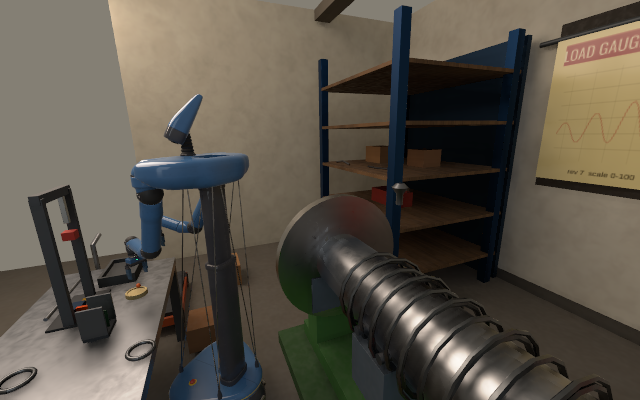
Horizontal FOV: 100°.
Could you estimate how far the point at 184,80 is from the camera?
3636mm

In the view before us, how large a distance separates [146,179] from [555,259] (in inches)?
144.13

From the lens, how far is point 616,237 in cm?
237.0

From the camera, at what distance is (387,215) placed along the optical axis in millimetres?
2581

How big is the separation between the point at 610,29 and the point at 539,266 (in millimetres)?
2247

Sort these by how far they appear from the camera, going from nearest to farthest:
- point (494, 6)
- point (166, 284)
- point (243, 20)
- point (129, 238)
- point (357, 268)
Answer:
point (357, 268) → point (129, 238) → point (166, 284) → point (494, 6) → point (243, 20)

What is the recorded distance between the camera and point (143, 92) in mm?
3493

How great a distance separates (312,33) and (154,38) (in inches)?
84.95

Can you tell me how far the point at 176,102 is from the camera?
3654 mm

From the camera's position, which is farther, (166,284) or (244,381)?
(166,284)

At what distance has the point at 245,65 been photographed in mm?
3880

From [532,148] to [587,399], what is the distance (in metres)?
2.928

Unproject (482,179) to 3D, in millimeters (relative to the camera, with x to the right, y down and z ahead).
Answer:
(1963, -248, 3280)

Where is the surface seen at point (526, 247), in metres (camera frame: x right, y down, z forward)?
(2.333, 0.537, 3.068)

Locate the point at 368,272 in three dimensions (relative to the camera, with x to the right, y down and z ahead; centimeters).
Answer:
(23.1, 34.5, 129.1)

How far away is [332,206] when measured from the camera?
1.757 metres

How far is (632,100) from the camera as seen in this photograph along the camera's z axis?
2.149 m

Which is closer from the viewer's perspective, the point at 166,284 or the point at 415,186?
the point at 166,284

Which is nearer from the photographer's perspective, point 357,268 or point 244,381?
point 357,268

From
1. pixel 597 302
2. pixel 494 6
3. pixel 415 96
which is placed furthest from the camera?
pixel 415 96

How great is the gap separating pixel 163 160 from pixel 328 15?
12.357ft

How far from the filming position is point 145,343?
1354 mm

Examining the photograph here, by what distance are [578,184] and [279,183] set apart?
363.0 cm
